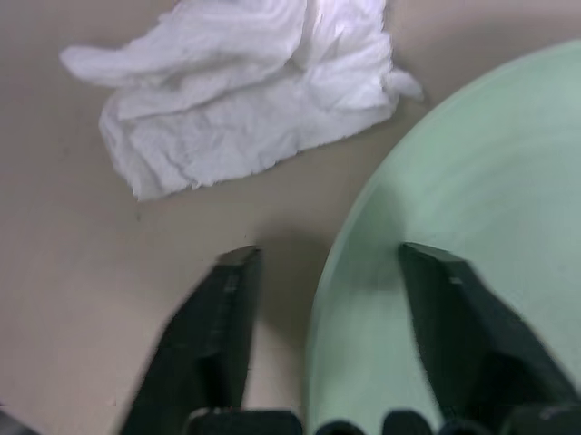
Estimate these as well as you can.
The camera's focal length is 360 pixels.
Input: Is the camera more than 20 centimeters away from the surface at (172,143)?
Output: Nope
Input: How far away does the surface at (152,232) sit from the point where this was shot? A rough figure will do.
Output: 11 centimeters
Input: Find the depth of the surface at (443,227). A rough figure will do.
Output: 11 centimeters
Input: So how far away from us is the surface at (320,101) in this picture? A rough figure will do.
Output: 10 centimeters
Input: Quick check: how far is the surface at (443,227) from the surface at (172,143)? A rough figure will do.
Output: 9 centimeters
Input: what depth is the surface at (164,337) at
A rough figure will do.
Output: 7 centimeters
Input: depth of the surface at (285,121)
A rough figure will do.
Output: 11 centimeters
